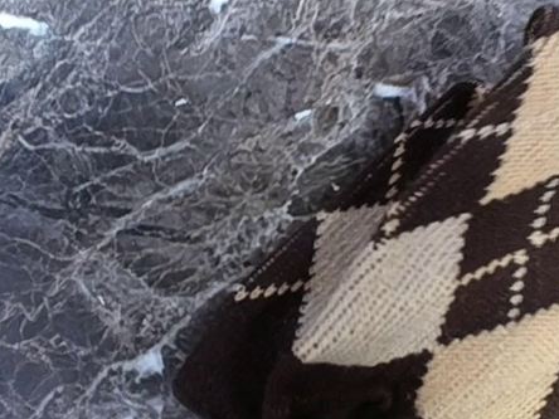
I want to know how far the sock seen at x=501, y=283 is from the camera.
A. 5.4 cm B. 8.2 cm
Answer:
B. 8.2 cm
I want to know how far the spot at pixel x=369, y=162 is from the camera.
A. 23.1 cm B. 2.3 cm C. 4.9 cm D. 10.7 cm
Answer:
D. 10.7 cm
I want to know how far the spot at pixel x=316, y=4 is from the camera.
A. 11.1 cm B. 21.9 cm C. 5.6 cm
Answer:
A. 11.1 cm
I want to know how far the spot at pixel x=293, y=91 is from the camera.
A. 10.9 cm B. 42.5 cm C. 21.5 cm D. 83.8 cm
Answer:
A. 10.9 cm
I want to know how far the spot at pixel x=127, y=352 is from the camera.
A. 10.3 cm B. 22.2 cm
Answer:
A. 10.3 cm
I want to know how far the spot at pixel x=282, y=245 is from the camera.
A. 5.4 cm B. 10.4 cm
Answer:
B. 10.4 cm
